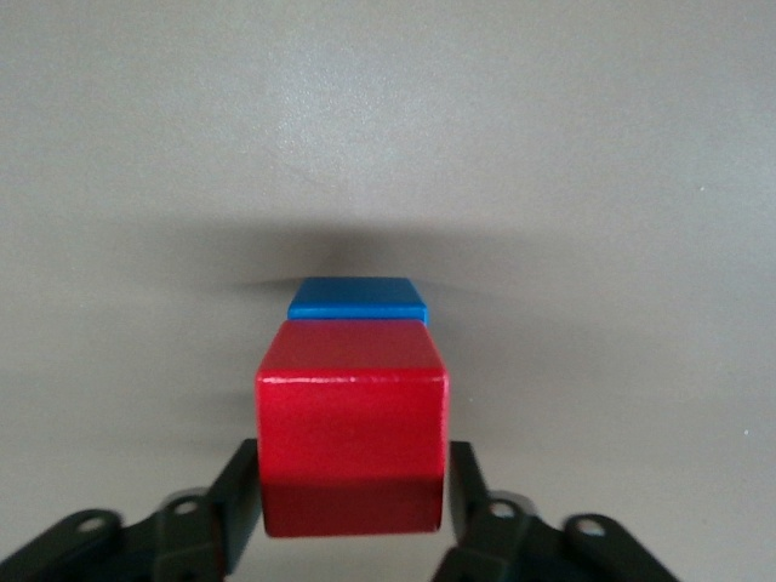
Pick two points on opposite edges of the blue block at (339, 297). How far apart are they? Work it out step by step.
Actual size ~ 4.8 cm
Endpoints: (295, 296), (422, 301)
Apparent size = sqrt((422 - 295)**2 + (301 - 296)**2) = 127 px
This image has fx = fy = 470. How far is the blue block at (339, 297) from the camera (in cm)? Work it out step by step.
Distance from the camera = focal length * actual size / apparent size = 470 * 4.8 / 127 = 17.8 cm
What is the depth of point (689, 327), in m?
0.227
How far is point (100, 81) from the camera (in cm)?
18.4
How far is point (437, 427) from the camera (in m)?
0.123
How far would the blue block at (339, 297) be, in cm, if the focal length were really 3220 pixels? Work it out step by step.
Distance from the camera = focal length * actual size / apparent size = 3220 * 4.8 / 127 = 121.7 cm
